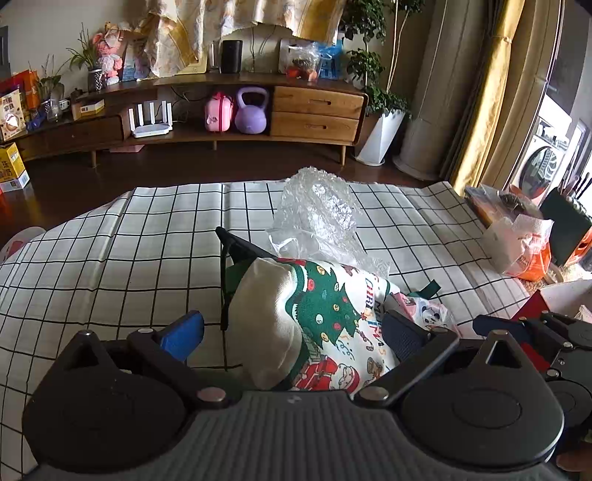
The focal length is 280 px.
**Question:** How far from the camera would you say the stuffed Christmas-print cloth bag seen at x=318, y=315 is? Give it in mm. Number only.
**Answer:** 173

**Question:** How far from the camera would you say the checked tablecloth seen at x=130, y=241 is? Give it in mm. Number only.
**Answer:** 328

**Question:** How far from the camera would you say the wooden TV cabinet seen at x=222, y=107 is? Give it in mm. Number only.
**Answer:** 1314

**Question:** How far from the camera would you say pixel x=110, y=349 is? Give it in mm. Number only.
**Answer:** 75

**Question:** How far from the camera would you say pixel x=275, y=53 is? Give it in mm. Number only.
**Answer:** 1401

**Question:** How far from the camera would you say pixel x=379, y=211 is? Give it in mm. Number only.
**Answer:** 449

